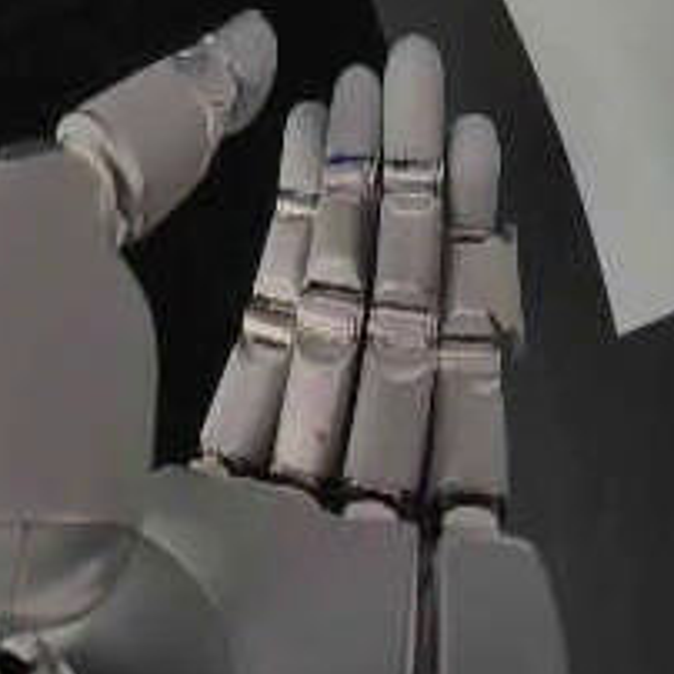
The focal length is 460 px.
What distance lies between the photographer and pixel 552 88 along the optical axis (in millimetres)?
195

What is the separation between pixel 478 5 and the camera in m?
0.244

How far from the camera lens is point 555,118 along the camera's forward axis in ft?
0.646

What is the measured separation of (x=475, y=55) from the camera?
0.268 m

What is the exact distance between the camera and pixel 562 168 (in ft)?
0.701

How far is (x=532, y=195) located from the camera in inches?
9.83

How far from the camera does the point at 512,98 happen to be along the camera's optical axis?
240 millimetres

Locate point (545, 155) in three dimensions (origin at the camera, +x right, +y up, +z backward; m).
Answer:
(0.112, 0.068, -0.225)

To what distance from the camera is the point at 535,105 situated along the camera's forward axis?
21.9 centimetres

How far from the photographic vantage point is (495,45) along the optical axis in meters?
0.240
